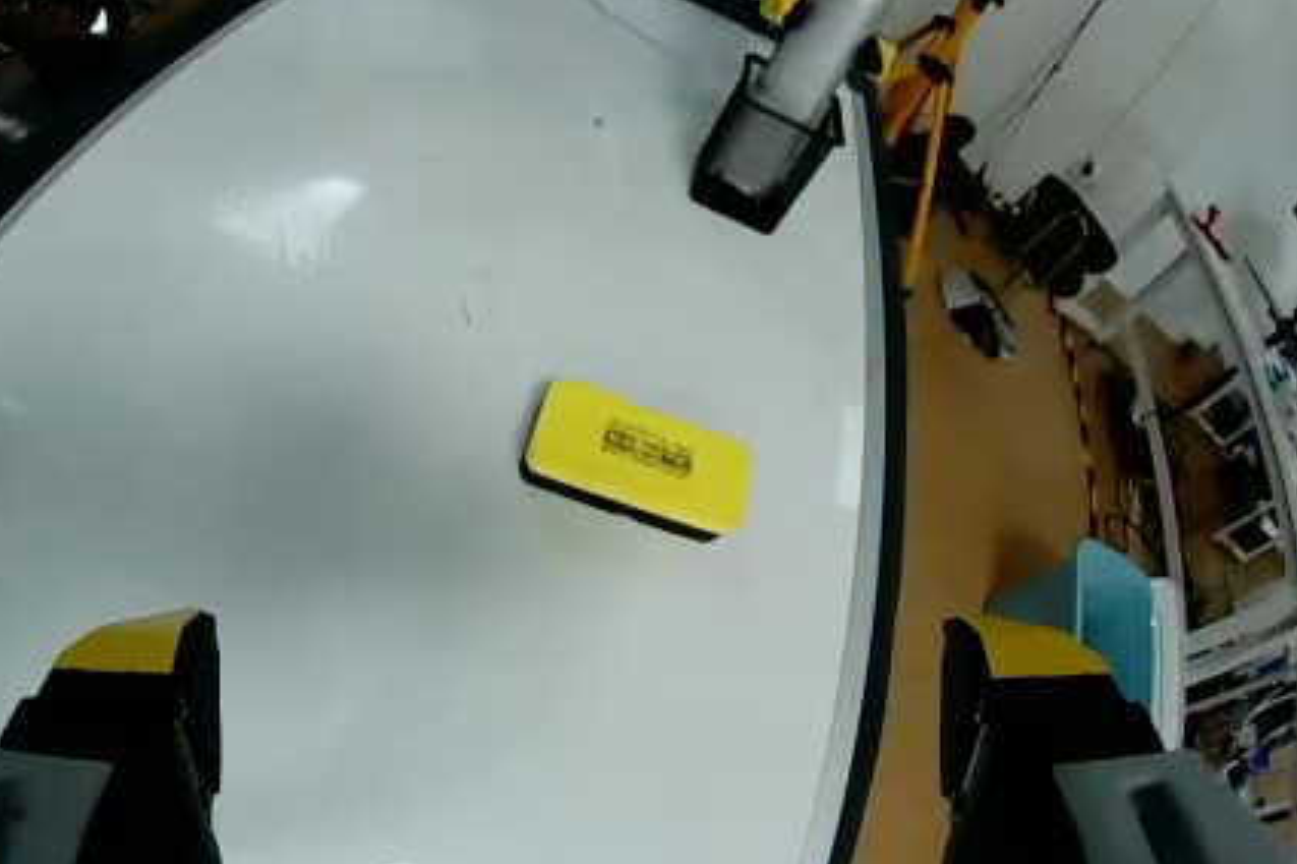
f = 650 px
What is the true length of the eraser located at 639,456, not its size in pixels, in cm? I'd say 11.3 centimeters.
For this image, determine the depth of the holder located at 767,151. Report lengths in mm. Maybe 418 millimeters.
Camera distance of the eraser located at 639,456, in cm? Roughly 30.4 centimeters from the viewpoint.
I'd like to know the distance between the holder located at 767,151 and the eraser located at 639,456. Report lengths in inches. That's roughly 9.5 inches.
